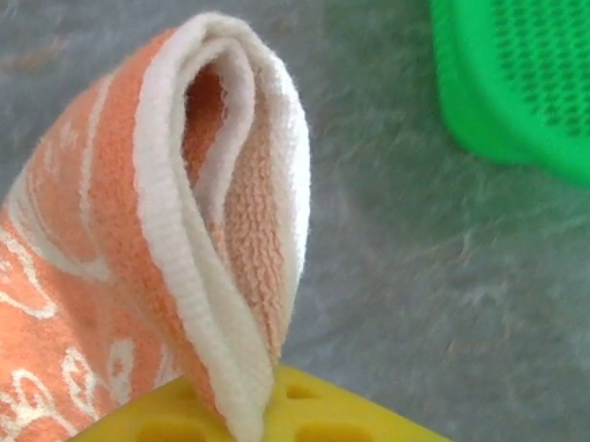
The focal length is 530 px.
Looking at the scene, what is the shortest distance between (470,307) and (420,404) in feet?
0.18

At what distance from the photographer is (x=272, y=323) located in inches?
3.07

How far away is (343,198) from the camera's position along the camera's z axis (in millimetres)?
283

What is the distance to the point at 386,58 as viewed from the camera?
0.30 m

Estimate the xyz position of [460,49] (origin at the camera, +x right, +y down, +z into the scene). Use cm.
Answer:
(6.2, -6.4, 19.9)

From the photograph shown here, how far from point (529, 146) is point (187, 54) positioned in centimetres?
16.1

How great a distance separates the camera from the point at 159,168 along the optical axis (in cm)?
6.7

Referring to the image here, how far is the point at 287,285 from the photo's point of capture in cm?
8.1

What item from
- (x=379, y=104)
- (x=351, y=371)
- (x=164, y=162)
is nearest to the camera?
(x=164, y=162)

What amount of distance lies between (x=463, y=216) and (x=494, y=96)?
0.349 feet

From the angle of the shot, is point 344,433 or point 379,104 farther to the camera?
point 379,104

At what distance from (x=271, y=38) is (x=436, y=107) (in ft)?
0.33

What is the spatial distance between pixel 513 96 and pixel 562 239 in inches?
5.23

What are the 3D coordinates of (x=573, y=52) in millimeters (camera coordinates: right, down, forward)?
(160, -98, 310)

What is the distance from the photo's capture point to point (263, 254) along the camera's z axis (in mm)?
79

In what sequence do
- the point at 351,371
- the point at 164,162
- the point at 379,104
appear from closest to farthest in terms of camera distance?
1. the point at 164,162
2. the point at 351,371
3. the point at 379,104

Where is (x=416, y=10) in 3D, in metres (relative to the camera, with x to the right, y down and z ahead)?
(0.070, -0.122, 0.305)

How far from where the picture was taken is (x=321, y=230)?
0.28 meters

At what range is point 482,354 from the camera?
0.929ft

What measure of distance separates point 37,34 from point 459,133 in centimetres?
23.0

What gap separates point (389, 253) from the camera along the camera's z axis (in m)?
0.28

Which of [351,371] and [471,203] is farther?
[471,203]

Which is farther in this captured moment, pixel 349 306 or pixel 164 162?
pixel 349 306
